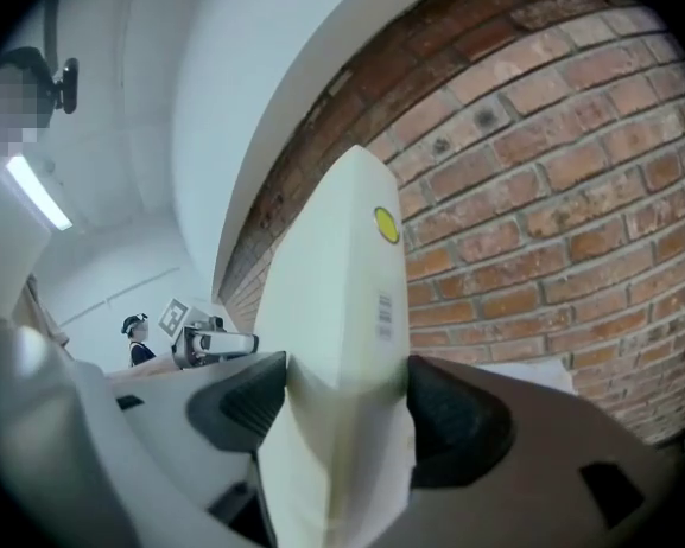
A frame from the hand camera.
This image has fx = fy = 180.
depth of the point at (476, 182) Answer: Approx. 22.2 cm
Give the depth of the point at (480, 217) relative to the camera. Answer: Approx. 24.1 cm
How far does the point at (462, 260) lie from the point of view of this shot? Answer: Approx. 28.6 cm
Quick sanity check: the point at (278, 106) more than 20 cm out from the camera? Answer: Yes
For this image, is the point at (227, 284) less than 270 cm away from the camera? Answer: Yes
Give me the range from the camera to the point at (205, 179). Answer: Approx. 58.9 cm
